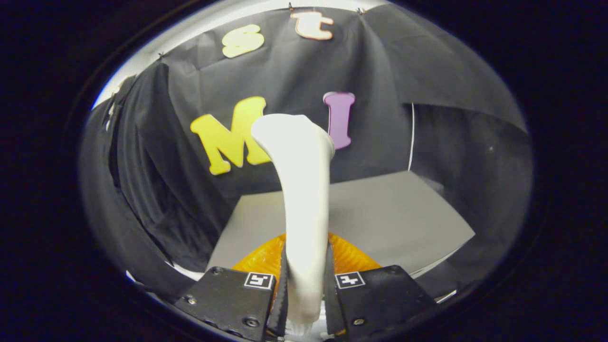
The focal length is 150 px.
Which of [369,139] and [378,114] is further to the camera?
[369,139]

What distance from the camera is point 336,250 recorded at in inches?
4.05

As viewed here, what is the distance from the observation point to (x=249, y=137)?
1.878ft

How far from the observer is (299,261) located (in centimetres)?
9.8

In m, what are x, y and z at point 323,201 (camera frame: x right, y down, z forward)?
(0.013, 0.027, 0.124)

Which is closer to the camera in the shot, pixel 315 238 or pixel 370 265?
pixel 370 265

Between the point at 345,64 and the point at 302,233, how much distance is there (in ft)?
2.369

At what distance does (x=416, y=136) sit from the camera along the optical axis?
22.81 inches

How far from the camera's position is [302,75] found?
50.0 cm

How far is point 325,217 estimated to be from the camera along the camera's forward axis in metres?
0.122

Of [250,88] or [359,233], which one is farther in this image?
[250,88]

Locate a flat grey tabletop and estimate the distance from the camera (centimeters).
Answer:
(394,218), 25.0 centimeters

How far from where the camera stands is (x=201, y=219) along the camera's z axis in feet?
0.823

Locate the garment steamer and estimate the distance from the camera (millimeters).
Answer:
(304, 199), 121 millimeters

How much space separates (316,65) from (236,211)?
67.6 cm

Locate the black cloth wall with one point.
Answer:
(156,190)

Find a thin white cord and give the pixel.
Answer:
(412,137)

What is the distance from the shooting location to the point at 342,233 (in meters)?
0.249

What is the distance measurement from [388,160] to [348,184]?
1.453ft

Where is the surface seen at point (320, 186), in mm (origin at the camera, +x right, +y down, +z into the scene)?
(10, 13, 126)

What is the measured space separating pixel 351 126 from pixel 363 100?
155 mm
